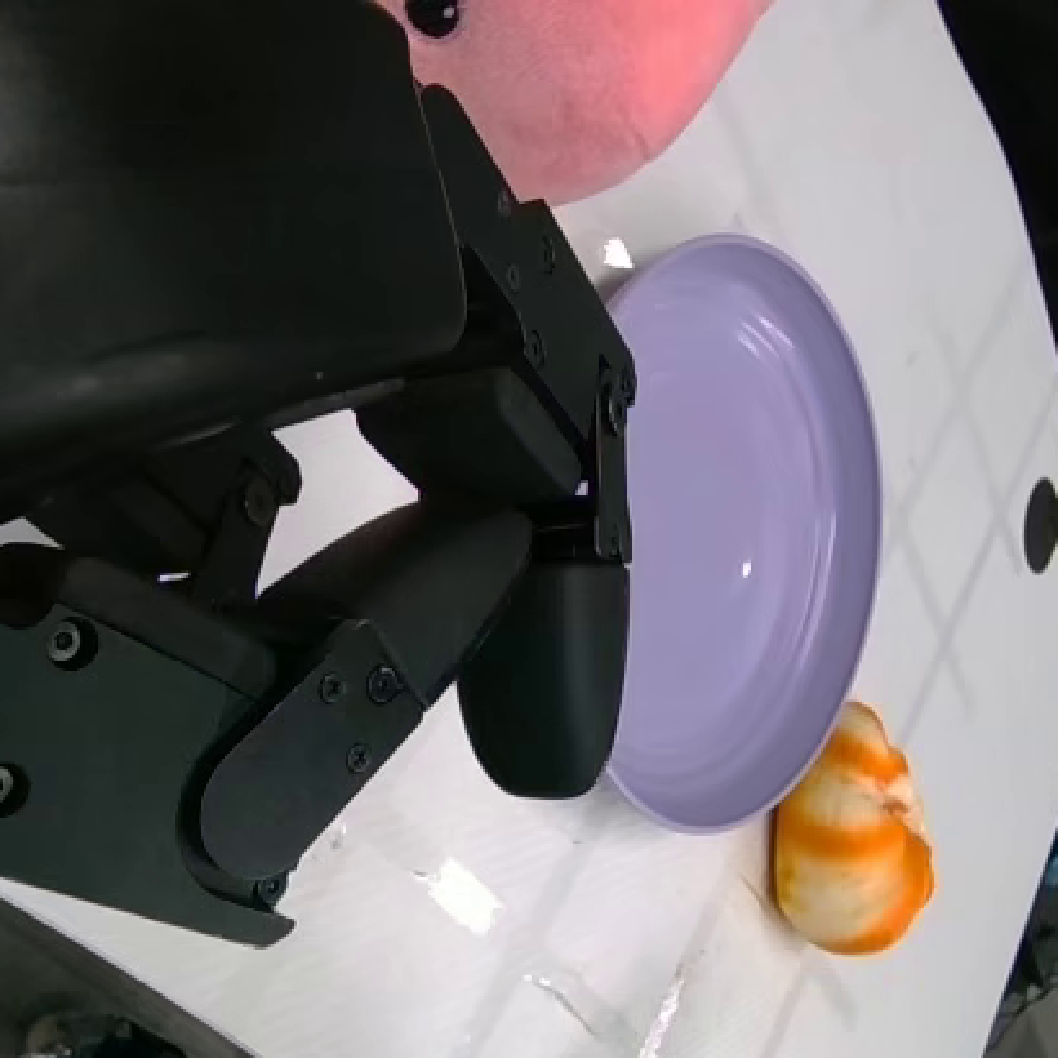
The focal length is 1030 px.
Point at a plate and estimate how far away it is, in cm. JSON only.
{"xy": [754, 437], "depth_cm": 38.0}
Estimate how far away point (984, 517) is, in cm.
57.4
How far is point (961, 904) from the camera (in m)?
0.603
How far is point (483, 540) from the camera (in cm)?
12.6
